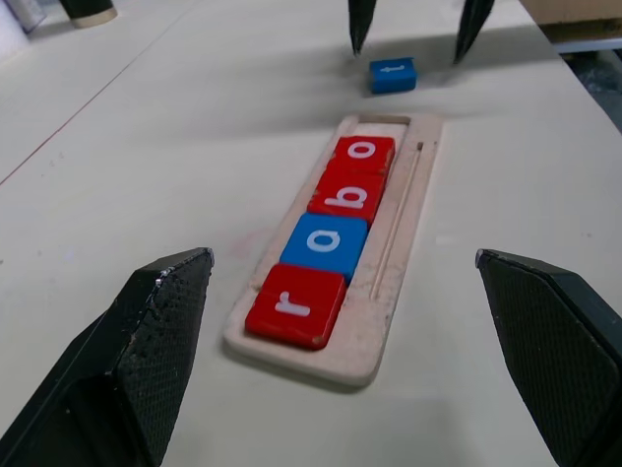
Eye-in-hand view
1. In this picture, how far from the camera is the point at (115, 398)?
5.9 cm
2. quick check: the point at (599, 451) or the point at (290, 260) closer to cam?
The point at (599, 451)
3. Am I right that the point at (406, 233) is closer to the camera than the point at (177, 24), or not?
Yes
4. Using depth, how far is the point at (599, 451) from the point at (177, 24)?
58.8 cm
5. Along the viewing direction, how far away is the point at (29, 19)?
61.8 cm
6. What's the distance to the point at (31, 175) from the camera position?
28.6 cm
